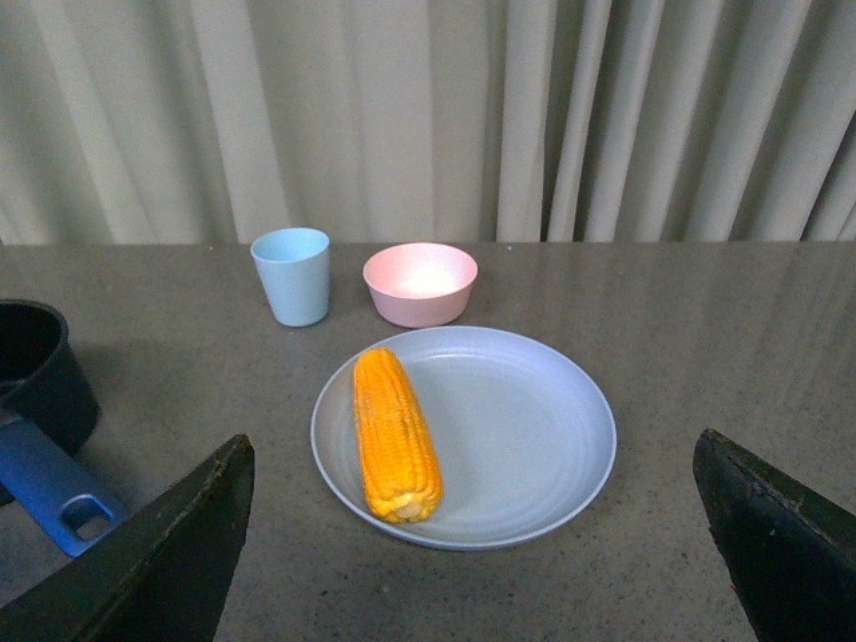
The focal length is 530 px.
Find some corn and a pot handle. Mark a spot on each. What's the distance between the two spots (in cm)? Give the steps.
Corn: pixel (395, 431), depth ≈ 36.0 cm
Pot handle: pixel (47, 487), depth ≈ 27.0 cm
Gap in the image plane ≈ 17.3 cm
Depth gap = 36.0 - 27.0 = 9.0 cm
Total distance = √(gap in the image plane² + depth gap²) = √(17.3² + 9.0²) = 19.5 cm
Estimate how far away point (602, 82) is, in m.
0.61
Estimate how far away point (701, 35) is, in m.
0.57
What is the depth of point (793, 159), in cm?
65.1
